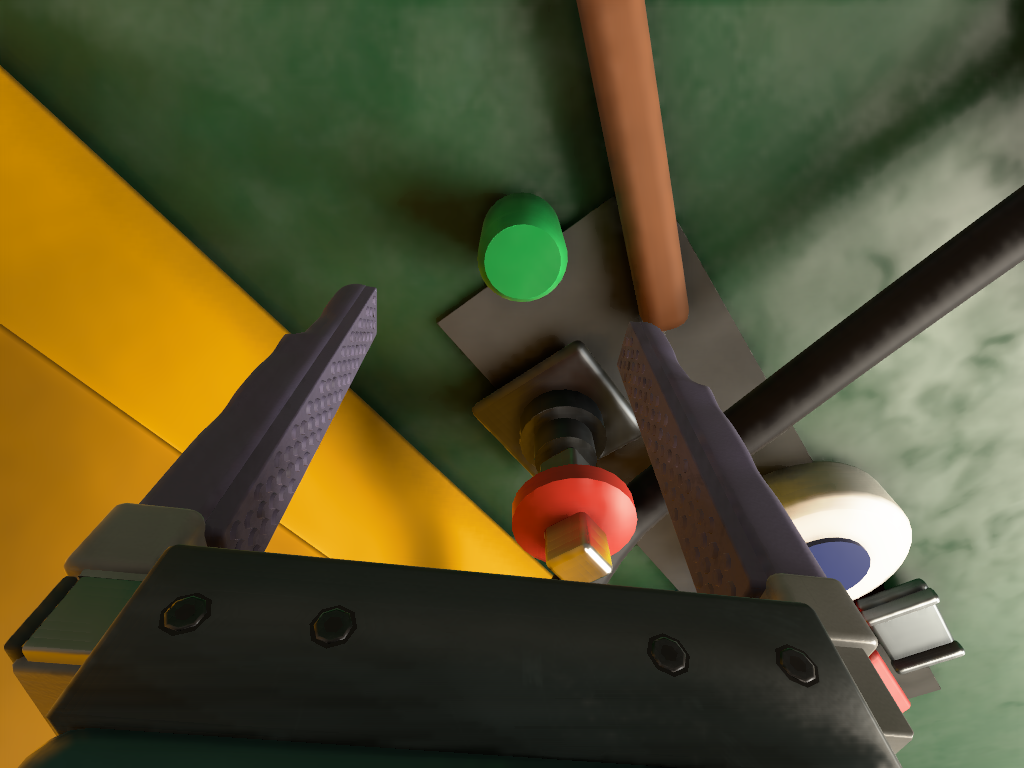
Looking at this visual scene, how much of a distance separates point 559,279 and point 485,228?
0.119 ft

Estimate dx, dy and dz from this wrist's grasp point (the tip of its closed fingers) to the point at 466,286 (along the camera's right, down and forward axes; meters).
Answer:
(-0.019, -0.029, 0.081)

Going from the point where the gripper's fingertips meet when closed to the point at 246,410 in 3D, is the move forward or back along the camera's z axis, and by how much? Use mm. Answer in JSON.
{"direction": "back", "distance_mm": 69}

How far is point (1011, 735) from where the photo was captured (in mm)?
488

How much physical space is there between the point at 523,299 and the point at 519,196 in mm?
47

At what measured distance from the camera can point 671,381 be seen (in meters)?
0.132

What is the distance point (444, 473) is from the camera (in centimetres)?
31.3

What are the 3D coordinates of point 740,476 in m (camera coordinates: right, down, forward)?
(0.046, 0.019, 0.103)

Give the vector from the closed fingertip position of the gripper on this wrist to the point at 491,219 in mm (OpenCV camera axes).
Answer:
(-5, -48, 38)

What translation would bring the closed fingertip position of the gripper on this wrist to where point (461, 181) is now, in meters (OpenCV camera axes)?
(-0.019, -0.070, 0.056)

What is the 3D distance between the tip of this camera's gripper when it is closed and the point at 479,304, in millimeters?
86

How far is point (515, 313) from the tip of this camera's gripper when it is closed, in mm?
86

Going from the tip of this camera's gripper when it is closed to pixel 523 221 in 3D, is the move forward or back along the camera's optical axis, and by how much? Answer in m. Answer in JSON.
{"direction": "forward", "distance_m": 0.024}

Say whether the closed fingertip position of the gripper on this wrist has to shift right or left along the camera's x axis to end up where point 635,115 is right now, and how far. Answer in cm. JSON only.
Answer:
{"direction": "right", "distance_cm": 4.9}

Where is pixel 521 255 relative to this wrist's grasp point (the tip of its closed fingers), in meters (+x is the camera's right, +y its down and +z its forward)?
(0.007, -0.031, 0.030)

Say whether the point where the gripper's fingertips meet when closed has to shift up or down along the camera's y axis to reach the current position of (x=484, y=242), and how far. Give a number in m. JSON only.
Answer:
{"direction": "up", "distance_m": 0.036}

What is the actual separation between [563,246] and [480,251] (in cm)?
3.3

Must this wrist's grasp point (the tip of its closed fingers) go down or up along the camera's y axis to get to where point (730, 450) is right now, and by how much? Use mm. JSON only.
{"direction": "down", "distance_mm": 33}

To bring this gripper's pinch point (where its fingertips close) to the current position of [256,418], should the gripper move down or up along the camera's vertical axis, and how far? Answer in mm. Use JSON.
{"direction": "down", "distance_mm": 25}

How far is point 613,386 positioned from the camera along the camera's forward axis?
0.260 meters
